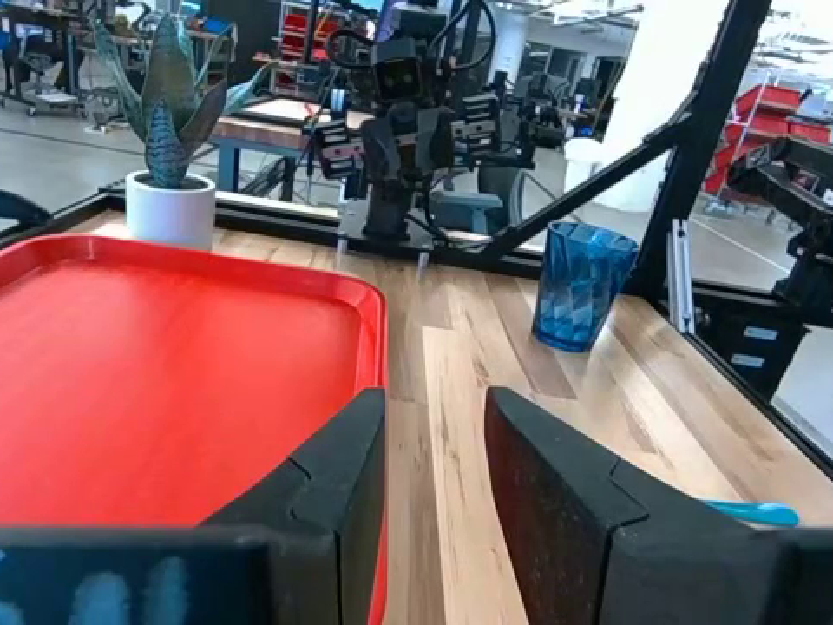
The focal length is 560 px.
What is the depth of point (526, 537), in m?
0.084
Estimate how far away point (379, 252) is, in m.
0.746
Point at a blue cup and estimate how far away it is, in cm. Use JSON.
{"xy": [589, 252], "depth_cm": 53.4}
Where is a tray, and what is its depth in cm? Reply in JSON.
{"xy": [84, 389], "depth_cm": 37.2}
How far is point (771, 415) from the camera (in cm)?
51.0
